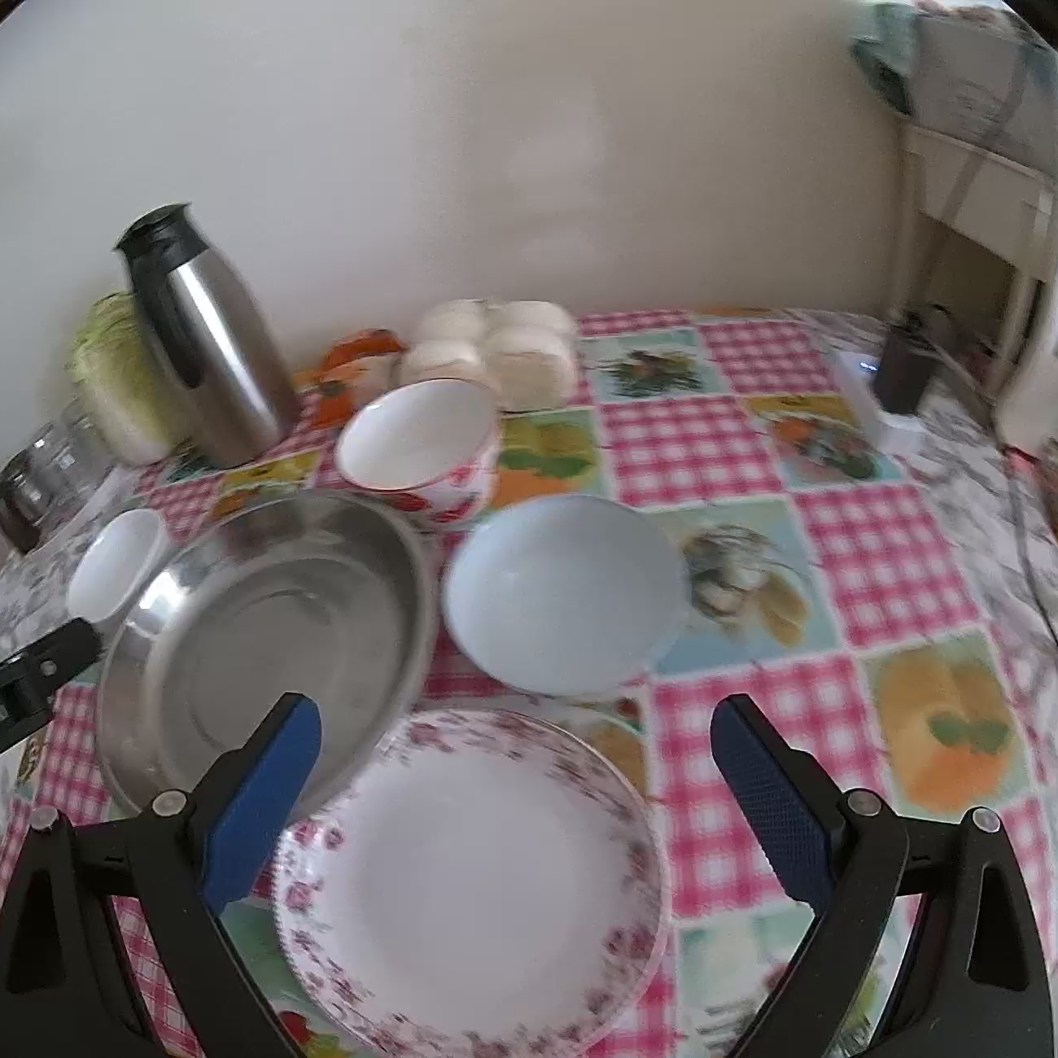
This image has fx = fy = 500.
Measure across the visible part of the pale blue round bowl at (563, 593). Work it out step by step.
Physical span ≈ 11.6 cm
Opposite edges: (442, 596), (690, 596)
Apparent span = 690 - 442 = 248 px
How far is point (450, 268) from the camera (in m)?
0.49
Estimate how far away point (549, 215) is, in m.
0.45
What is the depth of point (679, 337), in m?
0.45
